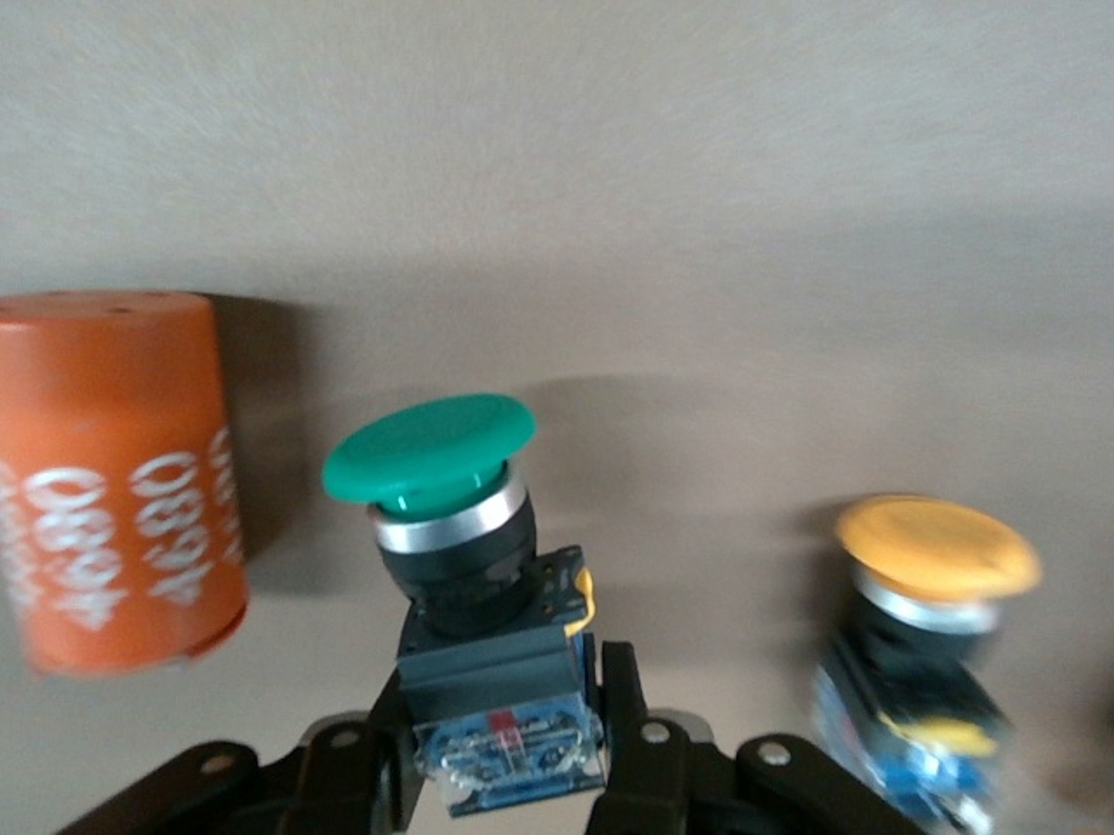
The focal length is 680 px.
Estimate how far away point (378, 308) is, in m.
0.159
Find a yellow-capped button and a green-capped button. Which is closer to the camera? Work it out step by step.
Yellow-capped button: pixel (930, 548), depth ≈ 14.9 cm
Green-capped button: pixel (430, 460), depth ≈ 11.7 cm
Comparison: 11.7 < 14.9
Closer to the camera: green-capped button
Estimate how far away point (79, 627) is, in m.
0.141
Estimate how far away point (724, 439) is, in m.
0.167
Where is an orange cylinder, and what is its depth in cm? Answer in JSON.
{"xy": [122, 548], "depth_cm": 13.8}
